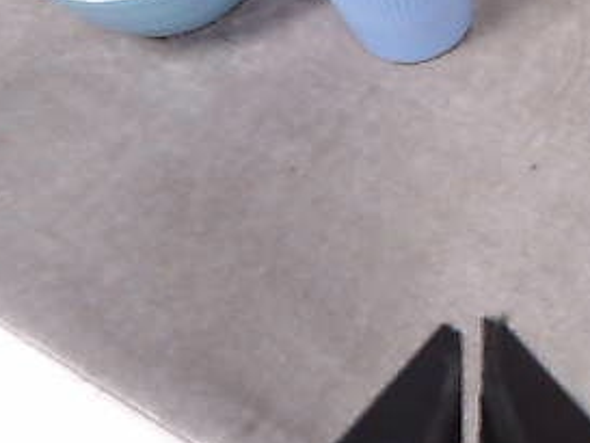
How far into the scene is the spot at (152,163), counting from the camera?
a. 948 mm
b. 2029 mm
c. 443 mm
d. 4342 mm
c
How far into the scene is the spot at (526,37), counting from the camera?
a. 262 mm
b. 414 mm
c. 653 mm
b
How far into the scene is the spot at (135,323), counting from the camera?
a. 1785 mm
b. 852 mm
c. 194 mm
d. 406 mm
d
How far into the scene is the spot at (262,167), counting from the camera?
a. 425 mm
b. 733 mm
a
How far into the scene is the spot at (137,310), counting from the camera?
a. 409 mm
b. 821 mm
a
